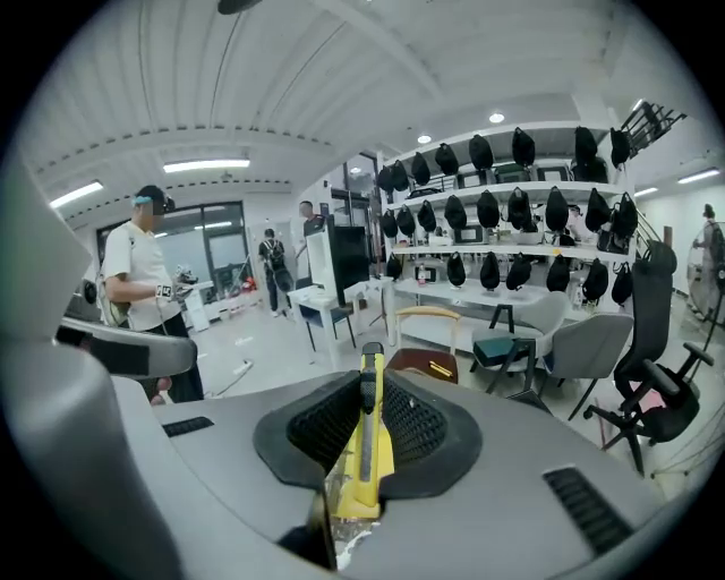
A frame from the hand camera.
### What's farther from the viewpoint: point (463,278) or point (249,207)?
Point (249,207).

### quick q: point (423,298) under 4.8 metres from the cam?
Yes.

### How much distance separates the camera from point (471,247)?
1.12 metres.

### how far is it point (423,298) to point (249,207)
4.20 metres.

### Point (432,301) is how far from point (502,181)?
1.54 metres.

